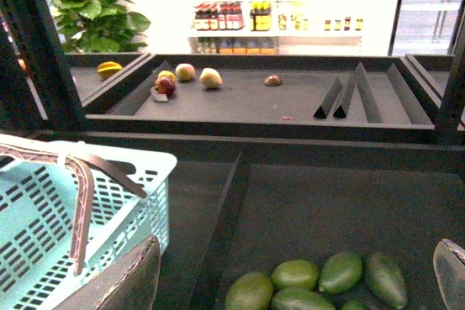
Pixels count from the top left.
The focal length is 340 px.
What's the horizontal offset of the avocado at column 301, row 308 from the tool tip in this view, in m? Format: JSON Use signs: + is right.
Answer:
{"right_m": 0.040}
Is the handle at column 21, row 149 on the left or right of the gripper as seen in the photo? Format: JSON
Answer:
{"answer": "left"}
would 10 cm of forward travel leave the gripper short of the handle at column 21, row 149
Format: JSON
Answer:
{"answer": true}
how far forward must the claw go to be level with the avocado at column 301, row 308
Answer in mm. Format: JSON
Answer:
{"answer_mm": 259}
